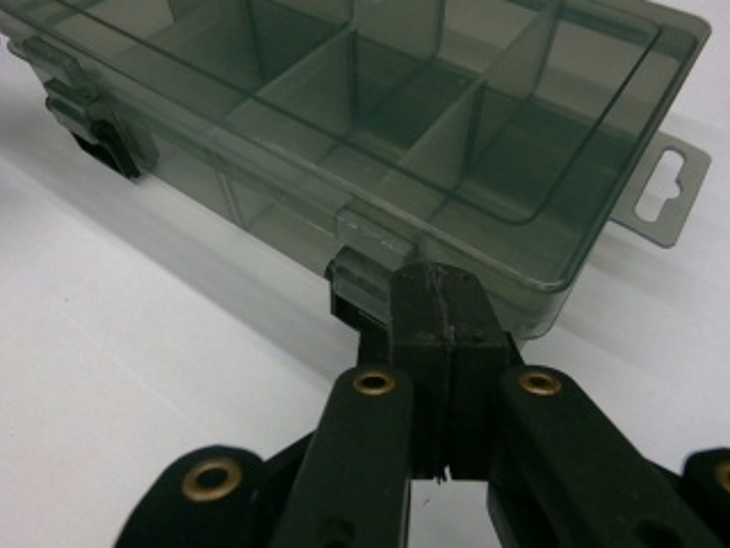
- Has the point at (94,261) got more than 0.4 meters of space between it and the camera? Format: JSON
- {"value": false}
